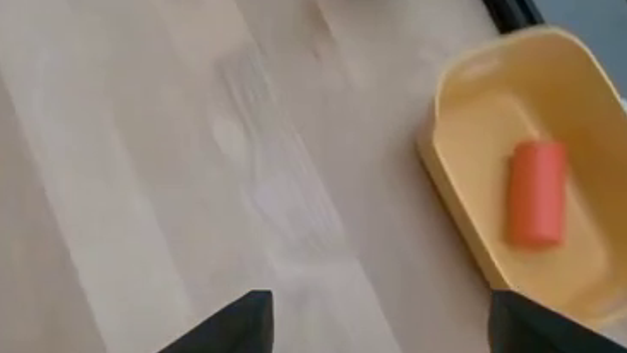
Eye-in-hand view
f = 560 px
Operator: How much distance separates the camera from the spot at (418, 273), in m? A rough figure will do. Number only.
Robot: 0.31
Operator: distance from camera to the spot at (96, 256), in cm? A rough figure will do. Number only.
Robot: 29
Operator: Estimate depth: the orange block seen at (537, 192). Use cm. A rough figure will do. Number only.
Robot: 31
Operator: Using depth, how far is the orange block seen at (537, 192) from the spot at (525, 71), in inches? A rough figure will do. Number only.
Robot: 3
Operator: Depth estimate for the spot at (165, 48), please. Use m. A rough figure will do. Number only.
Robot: 0.33
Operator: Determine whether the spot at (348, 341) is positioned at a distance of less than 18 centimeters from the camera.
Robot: Nope.
